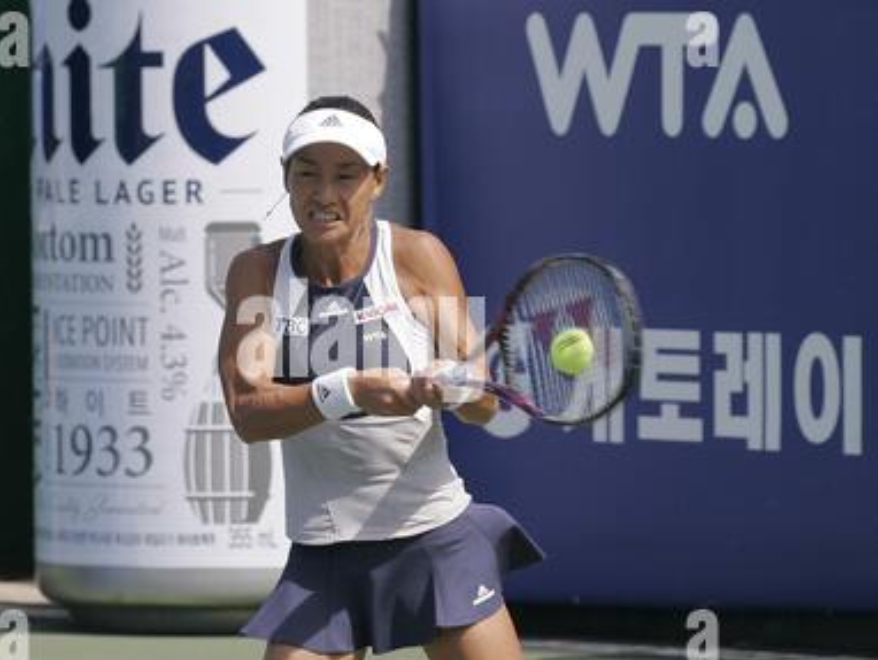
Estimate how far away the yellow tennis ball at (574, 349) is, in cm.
1196.9
